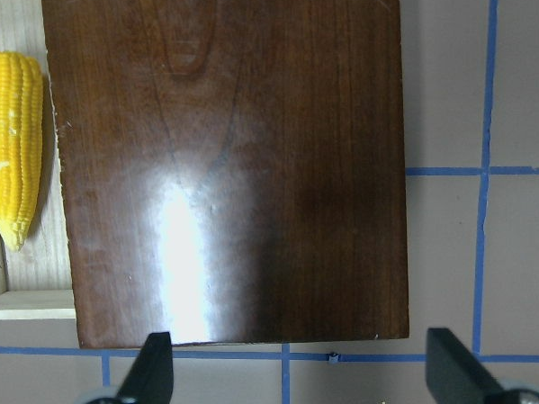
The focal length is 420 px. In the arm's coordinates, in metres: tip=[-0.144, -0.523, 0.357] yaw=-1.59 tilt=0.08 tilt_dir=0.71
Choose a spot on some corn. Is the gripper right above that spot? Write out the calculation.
Corn: pixel (12, 80)
Where the gripper would land: (292, 254)
Error right in the picture ≈ -0.238 m
Error up in the picture ≈ 0.145 m
Picture right, in the arm's axes = (cos(yaw), sin(yaw)) = (cos(-1.59), sin(-1.59)) = (-0.019, -1.000)
Picture up, in the arm's axes = (-sin(yaw), cos(yaw)) = (1.000, -0.019)
Move = error right · picture right + error up · picture up = -0.238 · (-0.019, -1.000) + 0.145 · (1.000, -0.019) = (0.150, 0.235) m
Target = tip + move = (-0.144, -0.523) + (0.150, 0.235) = (0.006, -0.288) m
Distance to move = √(0.150² + 0.235²) = 0.279 m
Lined up (within 0.02 m)? 0.279 ≥ 0.02, so no
